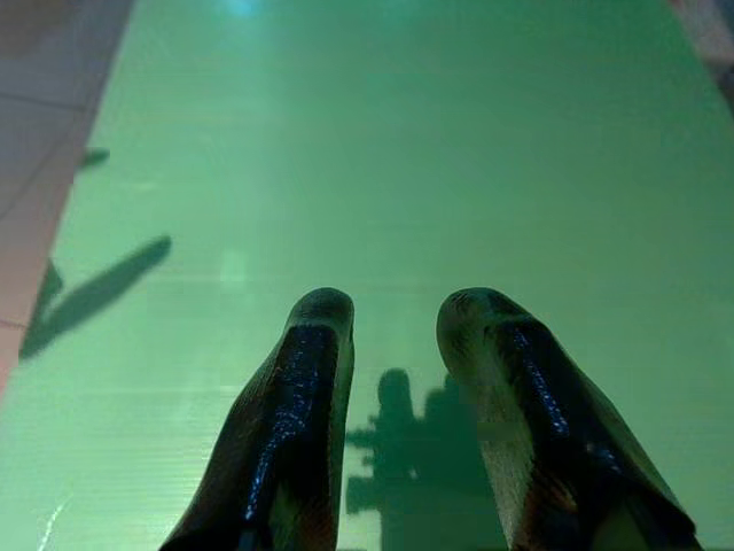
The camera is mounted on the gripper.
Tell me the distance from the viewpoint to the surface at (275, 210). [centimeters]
26.6 cm
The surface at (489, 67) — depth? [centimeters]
33.6 cm
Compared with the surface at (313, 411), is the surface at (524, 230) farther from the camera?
yes
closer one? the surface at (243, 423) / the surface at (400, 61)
the surface at (243, 423)
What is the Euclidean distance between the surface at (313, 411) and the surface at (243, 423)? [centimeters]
1.0 cm
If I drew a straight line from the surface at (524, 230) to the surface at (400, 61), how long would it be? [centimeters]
15.7 cm
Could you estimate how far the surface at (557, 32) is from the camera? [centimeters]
36.2 cm
